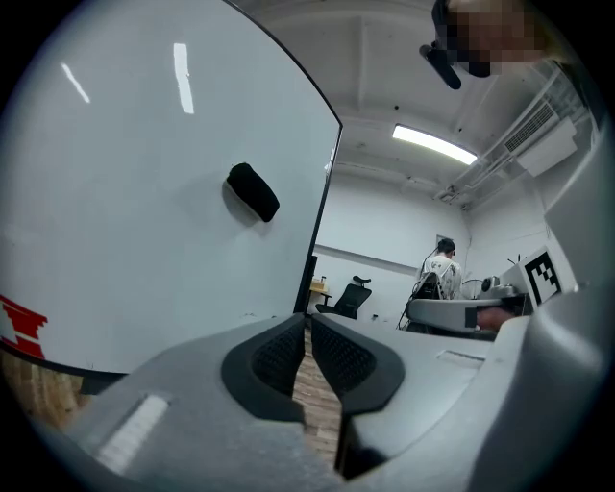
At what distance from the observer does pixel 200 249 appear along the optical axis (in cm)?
21.5

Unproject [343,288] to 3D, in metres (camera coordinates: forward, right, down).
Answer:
(2.660, 0.704, 0.861)

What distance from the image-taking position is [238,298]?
0.933ft

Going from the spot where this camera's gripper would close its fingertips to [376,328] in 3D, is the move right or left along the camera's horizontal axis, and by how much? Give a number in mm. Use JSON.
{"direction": "right", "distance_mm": 34}

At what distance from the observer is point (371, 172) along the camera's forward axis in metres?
2.800

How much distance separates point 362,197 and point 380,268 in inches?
60.80

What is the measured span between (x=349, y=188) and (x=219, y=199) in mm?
3238

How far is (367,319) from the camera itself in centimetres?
245.3

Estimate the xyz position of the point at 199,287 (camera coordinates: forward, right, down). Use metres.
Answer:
(0.218, -0.191, 0.078)

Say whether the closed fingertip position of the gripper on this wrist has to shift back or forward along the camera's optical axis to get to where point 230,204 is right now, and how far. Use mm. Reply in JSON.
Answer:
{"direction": "forward", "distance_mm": 138}

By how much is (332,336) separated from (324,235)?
288.3 centimetres

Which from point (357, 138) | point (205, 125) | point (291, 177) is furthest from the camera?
point (357, 138)

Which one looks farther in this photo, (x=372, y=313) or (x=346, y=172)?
(x=346, y=172)

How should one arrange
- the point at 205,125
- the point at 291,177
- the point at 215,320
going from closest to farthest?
the point at 205,125 → the point at 215,320 → the point at 291,177

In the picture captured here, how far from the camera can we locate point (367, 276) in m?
2.636

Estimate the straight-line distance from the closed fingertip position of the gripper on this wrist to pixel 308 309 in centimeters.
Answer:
271.2

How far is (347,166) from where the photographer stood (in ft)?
9.435

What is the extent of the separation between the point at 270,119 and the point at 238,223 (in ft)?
0.851

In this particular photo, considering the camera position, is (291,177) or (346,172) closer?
(291,177)

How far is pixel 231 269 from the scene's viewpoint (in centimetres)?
26.5

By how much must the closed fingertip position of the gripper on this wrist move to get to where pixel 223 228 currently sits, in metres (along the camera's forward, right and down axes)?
(0.134, -0.161, -0.082)

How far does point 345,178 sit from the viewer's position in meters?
3.115

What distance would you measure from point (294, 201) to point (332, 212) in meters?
2.739

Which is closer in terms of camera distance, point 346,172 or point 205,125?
point 205,125

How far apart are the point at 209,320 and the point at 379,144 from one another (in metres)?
3.305

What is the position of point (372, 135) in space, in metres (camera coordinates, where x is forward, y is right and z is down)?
(2.148, 1.196, -1.972)

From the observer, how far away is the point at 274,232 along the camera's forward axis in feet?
1.120
